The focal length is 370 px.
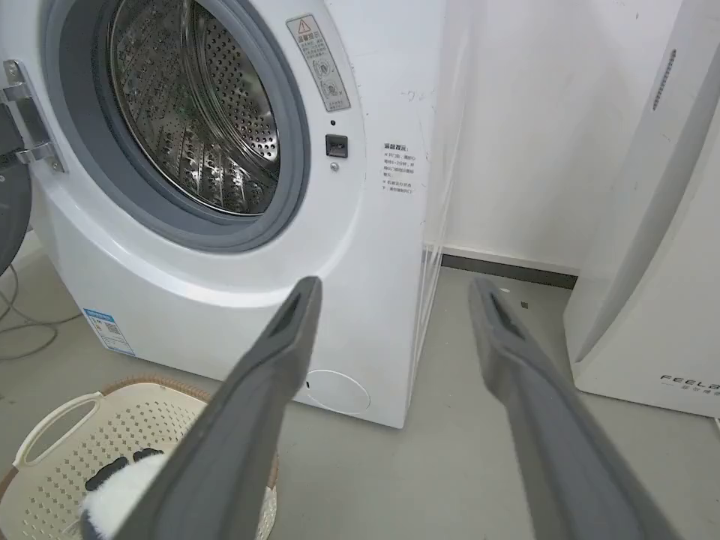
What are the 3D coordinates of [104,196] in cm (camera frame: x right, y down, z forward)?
(-35.8, -10.3, 54.0)

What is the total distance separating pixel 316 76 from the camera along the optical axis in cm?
34.7

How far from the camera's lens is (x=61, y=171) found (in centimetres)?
53.0

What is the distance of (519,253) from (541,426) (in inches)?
37.09

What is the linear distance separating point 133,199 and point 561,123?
780 millimetres

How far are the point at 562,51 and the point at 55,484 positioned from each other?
106.1cm

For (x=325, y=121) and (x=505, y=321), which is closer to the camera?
(x=505, y=321)

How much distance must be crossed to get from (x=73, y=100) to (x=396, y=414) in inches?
24.38

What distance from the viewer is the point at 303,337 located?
0.309ft

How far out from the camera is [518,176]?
0.82 meters

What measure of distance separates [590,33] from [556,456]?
825 mm

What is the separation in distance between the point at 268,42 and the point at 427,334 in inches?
25.29

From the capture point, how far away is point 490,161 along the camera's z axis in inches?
32.32

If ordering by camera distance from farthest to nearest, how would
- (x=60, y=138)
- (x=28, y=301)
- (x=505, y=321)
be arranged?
(x=28, y=301)
(x=60, y=138)
(x=505, y=321)

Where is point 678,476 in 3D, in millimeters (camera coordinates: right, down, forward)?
(525, 343, 553)

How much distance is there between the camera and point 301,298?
0.10 m

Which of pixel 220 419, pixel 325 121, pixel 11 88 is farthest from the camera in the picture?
pixel 11 88

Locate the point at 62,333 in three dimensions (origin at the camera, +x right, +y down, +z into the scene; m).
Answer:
(-0.663, 0.142, 0.859)

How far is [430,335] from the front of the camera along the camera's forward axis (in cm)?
82.0

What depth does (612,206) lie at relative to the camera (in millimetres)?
605

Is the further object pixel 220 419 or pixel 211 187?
pixel 211 187

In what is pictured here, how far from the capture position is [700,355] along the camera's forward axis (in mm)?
535

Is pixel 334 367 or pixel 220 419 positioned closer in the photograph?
pixel 220 419
